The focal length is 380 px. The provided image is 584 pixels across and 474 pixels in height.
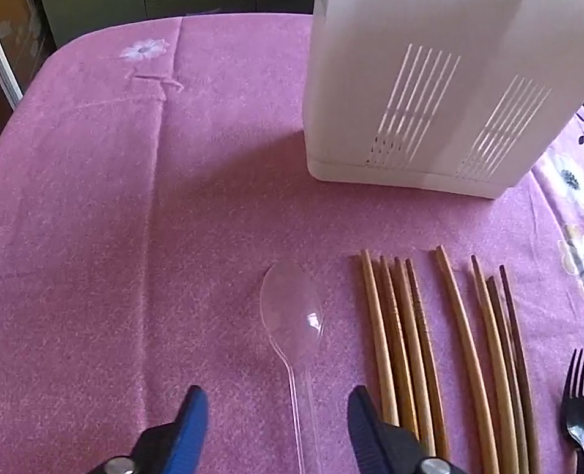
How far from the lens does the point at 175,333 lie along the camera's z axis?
157 millimetres

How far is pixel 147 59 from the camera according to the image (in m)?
0.275

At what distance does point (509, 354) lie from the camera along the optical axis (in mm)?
164

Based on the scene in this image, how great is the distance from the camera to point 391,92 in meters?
0.153

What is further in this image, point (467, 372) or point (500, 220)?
point (500, 220)

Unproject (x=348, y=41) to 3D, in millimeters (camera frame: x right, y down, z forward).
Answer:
(22, -77, 132)

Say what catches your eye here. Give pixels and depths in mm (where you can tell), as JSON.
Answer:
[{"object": "pink tablecloth", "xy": [84, 270], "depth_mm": 169}, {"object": "white slotted utensil holder", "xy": [452, 74], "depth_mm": 142}, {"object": "clear plastic spoon", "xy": [292, 301]}, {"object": "black plastic fork", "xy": [578, 411], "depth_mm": 148}]

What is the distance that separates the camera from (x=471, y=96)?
15.0 centimetres

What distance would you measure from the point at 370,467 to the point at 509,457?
11.0 centimetres

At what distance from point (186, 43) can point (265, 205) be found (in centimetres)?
19.5

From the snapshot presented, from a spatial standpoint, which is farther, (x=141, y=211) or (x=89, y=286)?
(x=141, y=211)

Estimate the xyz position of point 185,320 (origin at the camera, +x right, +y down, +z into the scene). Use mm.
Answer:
(-48, 36, 161)

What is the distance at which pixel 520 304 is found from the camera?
0.184 m

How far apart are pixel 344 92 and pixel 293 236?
7.6 centimetres

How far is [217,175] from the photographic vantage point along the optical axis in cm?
20.7

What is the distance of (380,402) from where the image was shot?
0.149 metres

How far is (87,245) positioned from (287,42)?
0.236m

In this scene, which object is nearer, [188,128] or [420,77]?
[420,77]
